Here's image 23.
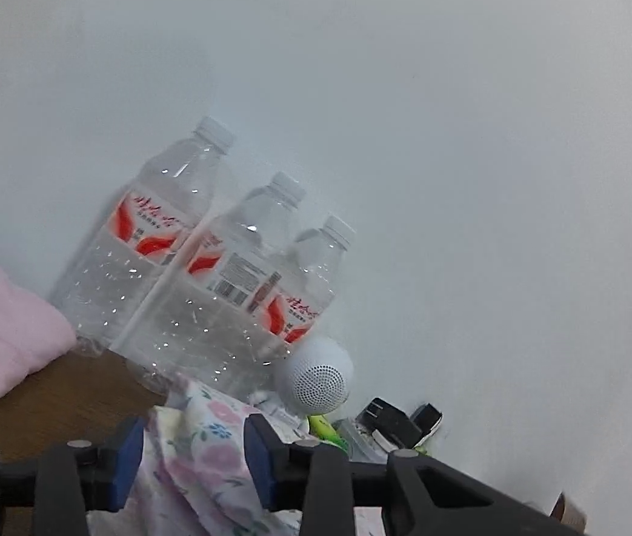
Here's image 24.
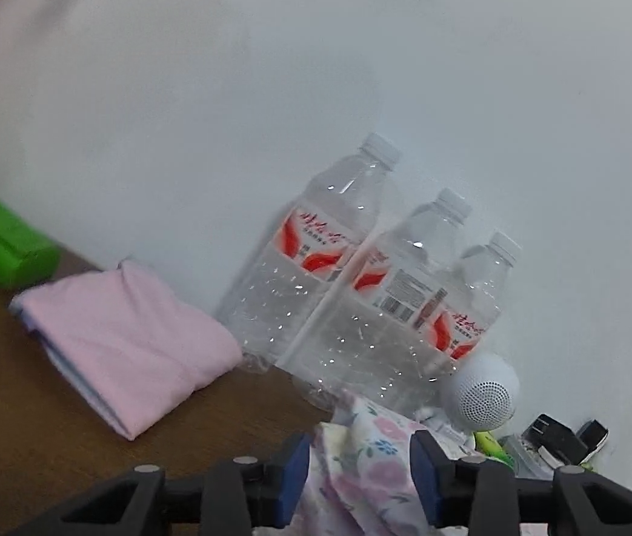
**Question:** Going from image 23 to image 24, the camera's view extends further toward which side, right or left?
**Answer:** left

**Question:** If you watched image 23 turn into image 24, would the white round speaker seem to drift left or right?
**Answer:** right

